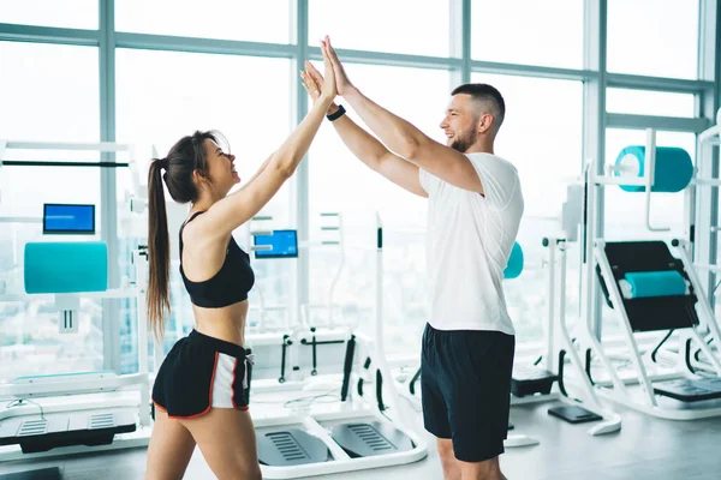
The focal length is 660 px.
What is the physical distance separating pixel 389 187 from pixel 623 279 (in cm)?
207

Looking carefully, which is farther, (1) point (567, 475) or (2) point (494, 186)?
(1) point (567, 475)

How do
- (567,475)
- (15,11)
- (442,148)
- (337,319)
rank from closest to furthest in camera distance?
1. (442,148)
2. (567,475)
3. (15,11)
4. (337,319)

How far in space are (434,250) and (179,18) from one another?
12.3 feet

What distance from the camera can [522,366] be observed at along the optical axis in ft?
16.2

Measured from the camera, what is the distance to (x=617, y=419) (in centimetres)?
410

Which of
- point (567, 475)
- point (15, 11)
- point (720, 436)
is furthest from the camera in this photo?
point (15, 11)

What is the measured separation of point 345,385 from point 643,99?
14.4ft

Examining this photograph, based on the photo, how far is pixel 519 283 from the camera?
20.3 feet

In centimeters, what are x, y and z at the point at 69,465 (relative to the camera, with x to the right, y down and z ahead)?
(-151, 117, 345)

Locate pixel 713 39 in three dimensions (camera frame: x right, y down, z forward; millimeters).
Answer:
(3595, -2052, 6762)

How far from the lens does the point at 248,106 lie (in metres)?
5.39

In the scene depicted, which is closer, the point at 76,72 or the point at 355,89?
the point at 355,89

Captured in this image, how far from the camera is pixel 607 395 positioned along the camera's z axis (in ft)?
15.6

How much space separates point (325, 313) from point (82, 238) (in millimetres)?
2051

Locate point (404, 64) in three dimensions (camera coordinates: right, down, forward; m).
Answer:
(0.38, -1.53, 5.77)

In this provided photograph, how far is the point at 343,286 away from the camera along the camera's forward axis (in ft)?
18.6

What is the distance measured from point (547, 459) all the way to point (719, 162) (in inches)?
184

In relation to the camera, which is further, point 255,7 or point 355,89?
point 255,7

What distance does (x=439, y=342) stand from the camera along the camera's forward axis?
2.16 metres

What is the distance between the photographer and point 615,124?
21.0 ft

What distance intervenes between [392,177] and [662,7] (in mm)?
5524

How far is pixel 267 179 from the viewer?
6.31 ft
